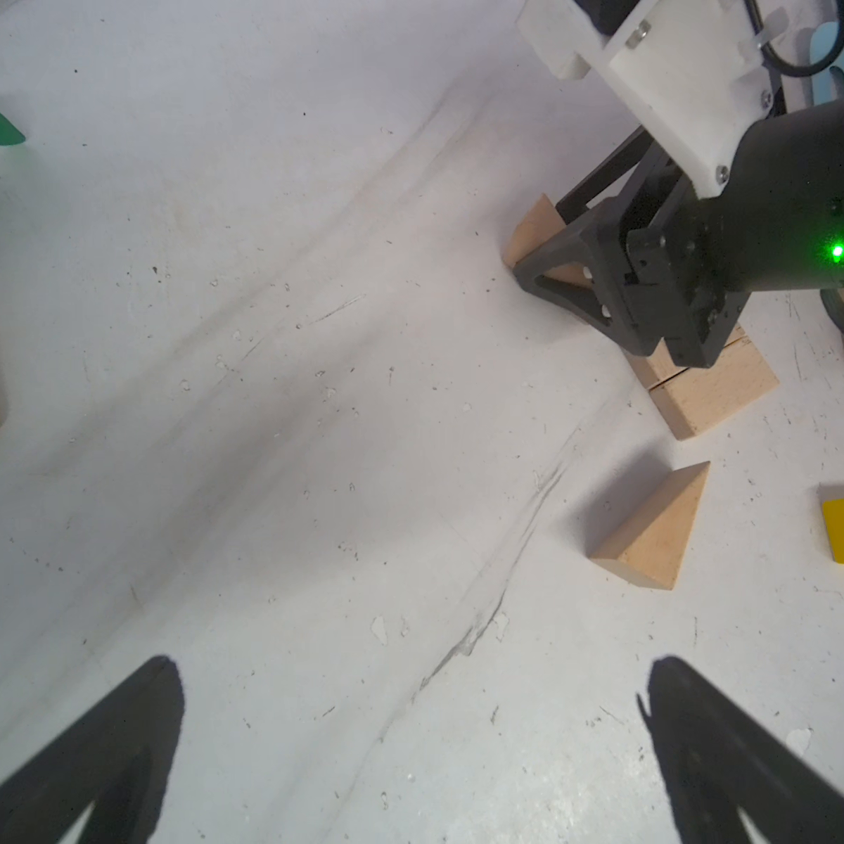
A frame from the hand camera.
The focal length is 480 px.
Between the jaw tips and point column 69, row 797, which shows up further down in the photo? Point column 69, row 797
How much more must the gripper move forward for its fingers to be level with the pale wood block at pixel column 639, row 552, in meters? 0.094 m
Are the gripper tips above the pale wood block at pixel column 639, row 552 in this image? No
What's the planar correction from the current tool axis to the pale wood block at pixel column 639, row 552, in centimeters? Right: 9.4 cm, down: 5.3 cm
